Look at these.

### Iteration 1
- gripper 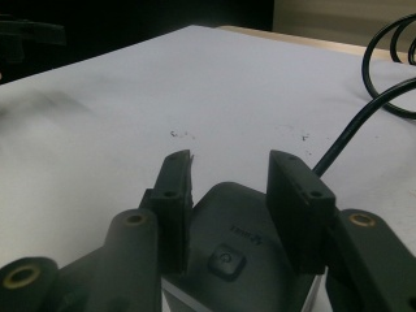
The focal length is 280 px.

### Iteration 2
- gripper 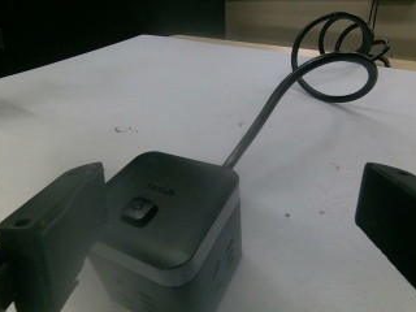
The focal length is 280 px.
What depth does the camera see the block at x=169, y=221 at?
11.2 centimeters.
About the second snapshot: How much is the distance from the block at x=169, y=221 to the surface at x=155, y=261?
1.7 centimeters.
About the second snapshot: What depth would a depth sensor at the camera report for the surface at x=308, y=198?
19.5 centimeters.
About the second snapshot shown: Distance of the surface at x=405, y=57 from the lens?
129.3 centimeters.
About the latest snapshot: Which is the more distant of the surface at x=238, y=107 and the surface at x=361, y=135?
The surface at x=238, y=107.
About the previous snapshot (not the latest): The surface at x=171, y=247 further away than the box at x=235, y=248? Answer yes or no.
No.
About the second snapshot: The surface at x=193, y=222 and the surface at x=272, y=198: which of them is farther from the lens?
The surface at x=272, y=198.
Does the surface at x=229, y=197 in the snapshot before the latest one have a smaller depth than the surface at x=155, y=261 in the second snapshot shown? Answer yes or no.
No.
